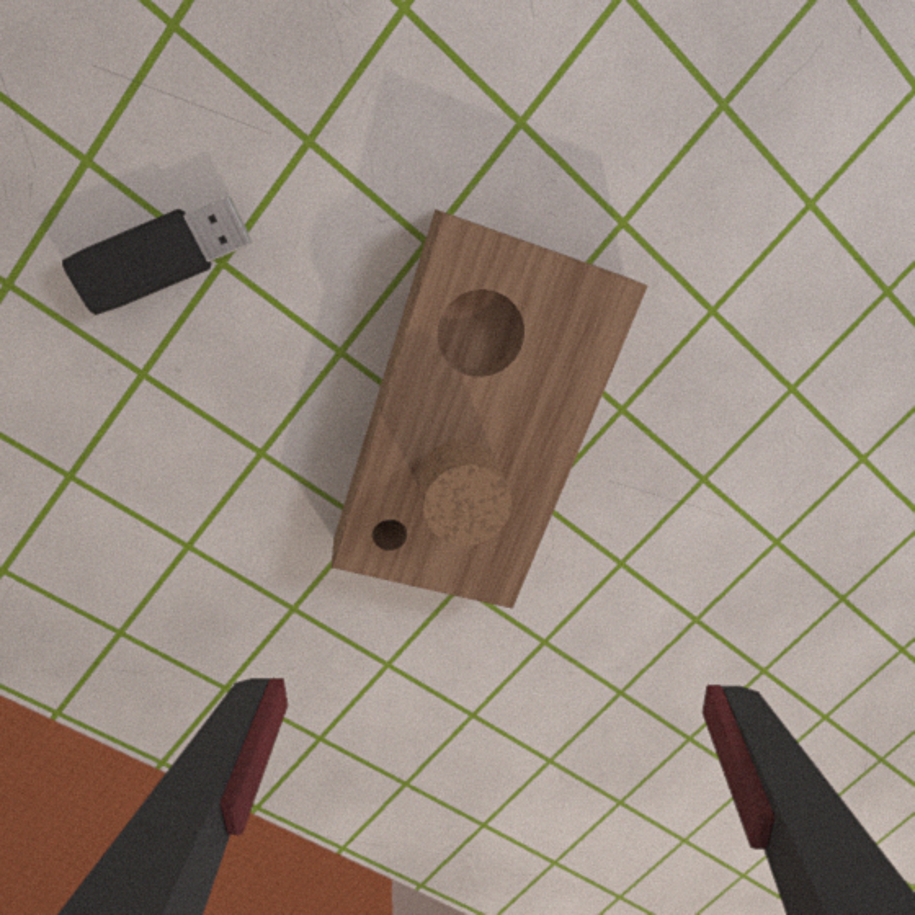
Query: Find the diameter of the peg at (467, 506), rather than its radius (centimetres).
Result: Around 2.2 centimetres
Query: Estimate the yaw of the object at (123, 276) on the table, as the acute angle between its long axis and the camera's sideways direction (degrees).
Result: Around 21 degrees
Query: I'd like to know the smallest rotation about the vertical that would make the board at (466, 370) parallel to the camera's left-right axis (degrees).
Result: Around 71 degrees
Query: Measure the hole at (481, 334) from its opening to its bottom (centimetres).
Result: Around 0.8 centimetres
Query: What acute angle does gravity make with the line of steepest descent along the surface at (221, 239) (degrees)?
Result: Around 90 degrees
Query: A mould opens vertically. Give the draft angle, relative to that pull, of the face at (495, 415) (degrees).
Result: Around 90 degrees
